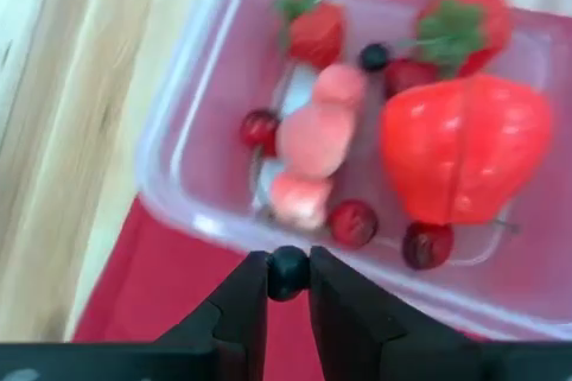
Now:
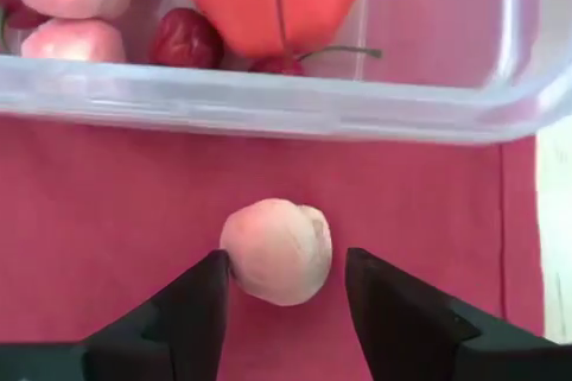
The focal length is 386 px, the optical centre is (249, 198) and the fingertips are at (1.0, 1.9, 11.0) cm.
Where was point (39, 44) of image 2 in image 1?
[284, 191]
